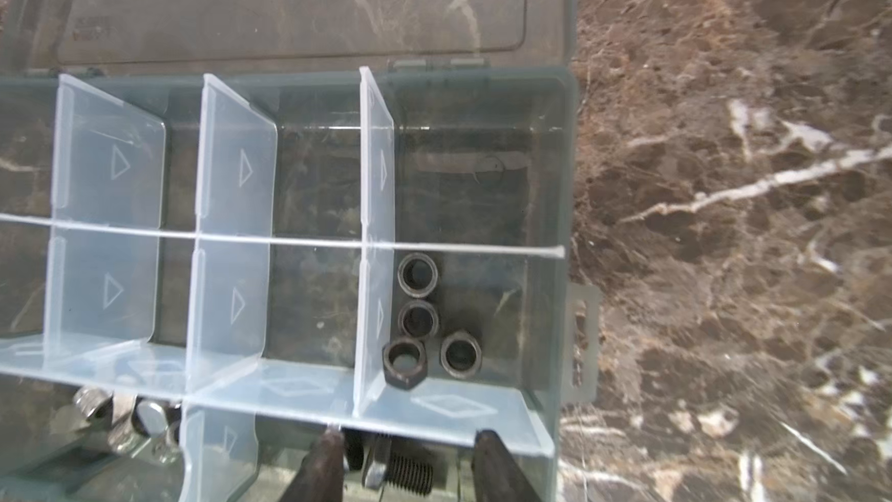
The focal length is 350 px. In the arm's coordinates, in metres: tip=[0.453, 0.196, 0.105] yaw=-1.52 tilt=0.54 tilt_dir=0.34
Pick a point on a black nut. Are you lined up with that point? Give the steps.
Black nut: at (404, 354)
Where the gripper would land: (437, 369)
Error right in the image ≈ -0.016 m
Error up in the image ≈ 0.009 m
Image right, in the arm's axes = (cos(yaw), sin(yaw)) = (cos(-1.52), sin(-1.52)) = (0.051, -0.999)
Image up, in the arm's axes = (-sin(yaw), cos(yaw)) = (0.999, 0.051)
Move = error right · image right + error up · image up = -0.016 · (0.051, -0.999) + 0.009 · (0.999, 0.051) = (0.008, 0.016) m
Goal = tip + move = (0.453, 0.196) + (0.008, 0.016) = (0.461, 0.212) m
Length of the move = √(0.008² + 0.016²) = 0.018 m
Lined up (within 0.02 m)? 0.018 < 0.02, so yes
